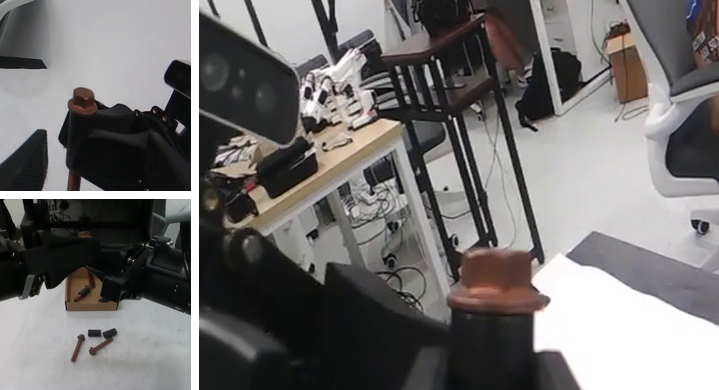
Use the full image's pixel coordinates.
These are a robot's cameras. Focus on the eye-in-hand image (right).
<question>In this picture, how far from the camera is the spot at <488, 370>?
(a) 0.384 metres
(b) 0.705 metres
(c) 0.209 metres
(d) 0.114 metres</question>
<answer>(d)</answer>
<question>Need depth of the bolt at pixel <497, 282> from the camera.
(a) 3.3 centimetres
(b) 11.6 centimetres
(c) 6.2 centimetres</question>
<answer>(b)</answer>
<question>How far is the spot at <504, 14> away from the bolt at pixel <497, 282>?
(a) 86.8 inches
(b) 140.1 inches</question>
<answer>(b)</answer>
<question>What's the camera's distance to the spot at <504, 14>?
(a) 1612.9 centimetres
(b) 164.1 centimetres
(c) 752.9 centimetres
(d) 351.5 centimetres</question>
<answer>(d)</answer>
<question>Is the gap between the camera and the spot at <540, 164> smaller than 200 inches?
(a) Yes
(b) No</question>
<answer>(a)</answer>
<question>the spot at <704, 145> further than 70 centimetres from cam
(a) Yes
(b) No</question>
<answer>(a)</answer>
